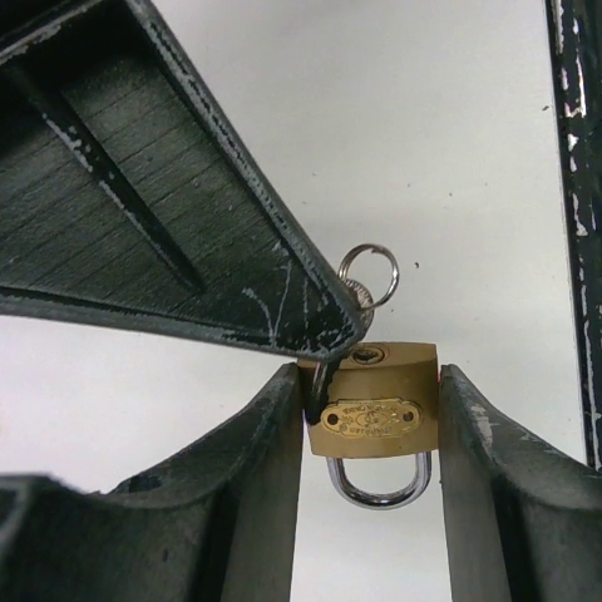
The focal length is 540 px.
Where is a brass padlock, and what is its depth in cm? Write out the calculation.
Location: (376, 423)
Edge pixels: (373, 343), (373, 457)
Span in the image = 457 - 343 = 114 px
True span ≈ 2.9 cm
Depth = focal length × true span / span in the image = 540 × 2.9 / 114 = 13.7 cm
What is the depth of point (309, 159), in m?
0.373
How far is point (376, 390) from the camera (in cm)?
13.7
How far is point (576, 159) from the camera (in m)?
0.300
